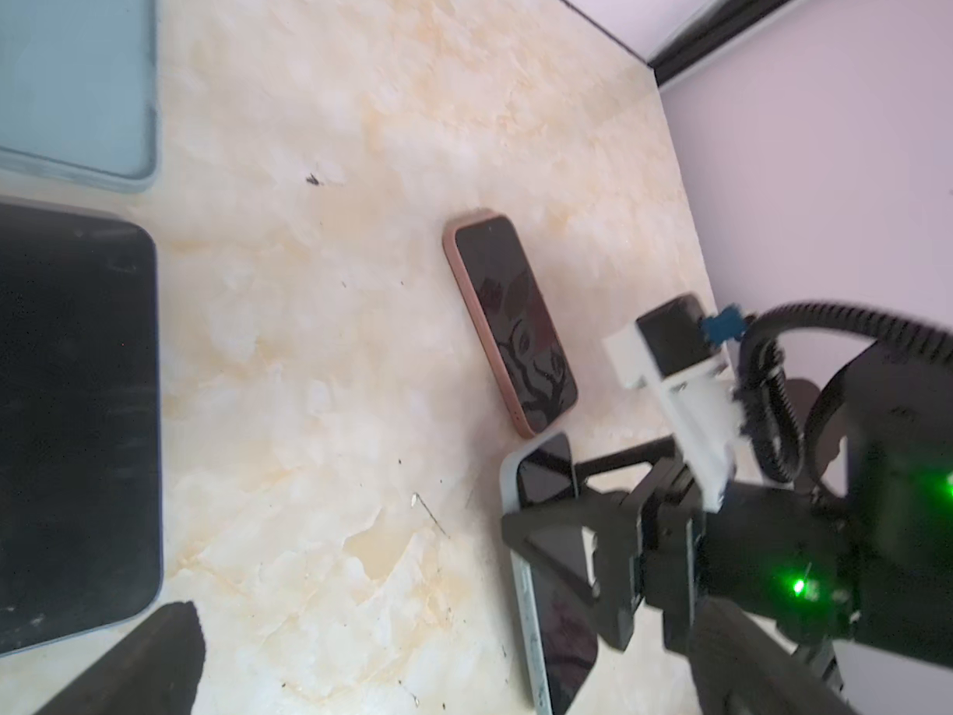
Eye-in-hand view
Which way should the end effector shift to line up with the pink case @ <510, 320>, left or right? With the gripper as reference, the pink case @ <510, 320> sits to the right.
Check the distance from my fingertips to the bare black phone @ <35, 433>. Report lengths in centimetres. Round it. The separation between the fingertips and the bare black phone @ <35, 433> measures 17cm.
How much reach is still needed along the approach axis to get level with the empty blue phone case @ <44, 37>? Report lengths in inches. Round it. The fingertips would come level with the empty blue phone case @ <44, 37> after a forward move of 8in.
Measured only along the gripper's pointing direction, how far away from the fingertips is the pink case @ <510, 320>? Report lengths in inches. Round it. Measured along the approach axis, the fingertips are short of the pink case @ <510, 320> by 11in.
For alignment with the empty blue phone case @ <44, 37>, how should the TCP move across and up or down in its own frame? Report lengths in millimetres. The alignment correction needed for the empty blue phone case @ <44, 37> in the gripper's frame is 170mm to the left and 94mm up.
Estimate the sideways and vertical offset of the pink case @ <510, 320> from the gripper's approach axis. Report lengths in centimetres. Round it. The in-plane displacement from the gripper axis to the pink case @ <510, 320> amounts to 5cm to the right and 7cm down.
